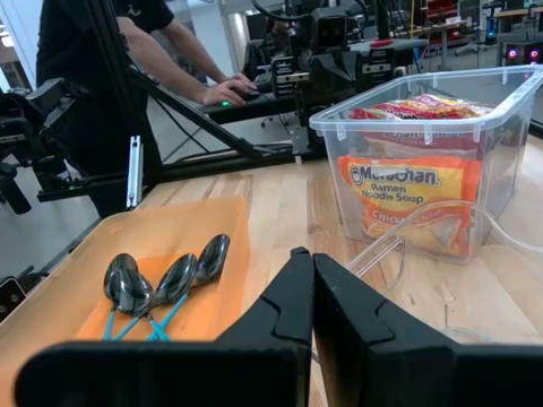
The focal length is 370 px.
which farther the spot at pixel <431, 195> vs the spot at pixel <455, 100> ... the spot at pixel <455, 100>
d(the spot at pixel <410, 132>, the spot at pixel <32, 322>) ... 38 centimeters
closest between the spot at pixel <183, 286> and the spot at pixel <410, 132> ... the spot at pixel <410, 132>
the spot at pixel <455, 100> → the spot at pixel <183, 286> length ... 38 centimeters
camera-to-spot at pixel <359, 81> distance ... 56 centimeters
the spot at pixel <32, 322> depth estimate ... 33 centimeters
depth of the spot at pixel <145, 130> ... 76 centimeters
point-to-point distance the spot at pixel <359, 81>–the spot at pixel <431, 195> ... 28 centimeters
